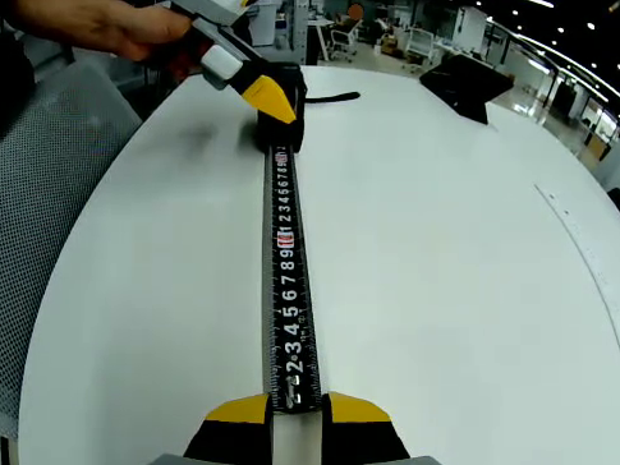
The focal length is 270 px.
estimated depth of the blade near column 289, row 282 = 147 millimetres
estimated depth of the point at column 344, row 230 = 192 millimetres
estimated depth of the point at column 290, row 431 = 102 millimetres
